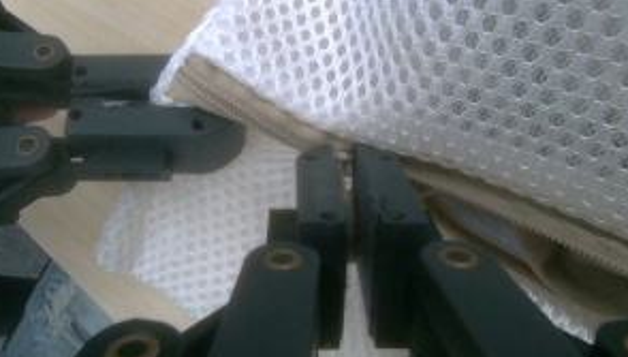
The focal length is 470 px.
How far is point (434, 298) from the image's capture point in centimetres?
6.6

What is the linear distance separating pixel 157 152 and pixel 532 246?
11.0 centimetres

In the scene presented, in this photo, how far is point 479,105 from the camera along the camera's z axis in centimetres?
11.5

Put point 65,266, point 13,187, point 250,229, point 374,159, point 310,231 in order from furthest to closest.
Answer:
point 65,266, point 250,229, point 13,187, point 374,159, point 310,231

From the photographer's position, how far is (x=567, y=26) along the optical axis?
0.099m

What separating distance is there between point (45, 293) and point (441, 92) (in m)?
0.292

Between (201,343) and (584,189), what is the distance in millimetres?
96

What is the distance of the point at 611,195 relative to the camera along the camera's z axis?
0.358 ft

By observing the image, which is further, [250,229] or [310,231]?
[250,229]

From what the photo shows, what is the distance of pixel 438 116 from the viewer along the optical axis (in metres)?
0.120

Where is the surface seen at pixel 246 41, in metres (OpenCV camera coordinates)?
(-0.019, -0.039, 0.130)

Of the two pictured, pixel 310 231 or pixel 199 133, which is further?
pixel 199 133

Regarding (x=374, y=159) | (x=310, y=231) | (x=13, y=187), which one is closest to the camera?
(x=310, y=231)

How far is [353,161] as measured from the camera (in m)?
0.109

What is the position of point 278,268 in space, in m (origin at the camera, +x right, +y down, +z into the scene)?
(-0.005, 0.013, 0.067)

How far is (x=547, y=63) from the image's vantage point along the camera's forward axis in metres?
0.103

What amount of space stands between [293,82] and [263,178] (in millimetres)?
54

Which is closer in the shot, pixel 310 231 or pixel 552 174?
pixel 310 231

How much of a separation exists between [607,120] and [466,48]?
0.113ft

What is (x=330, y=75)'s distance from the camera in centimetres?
13.0

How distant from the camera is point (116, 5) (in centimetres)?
22.7

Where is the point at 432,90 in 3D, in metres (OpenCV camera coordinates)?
(0.030, -0.022, 0.118)
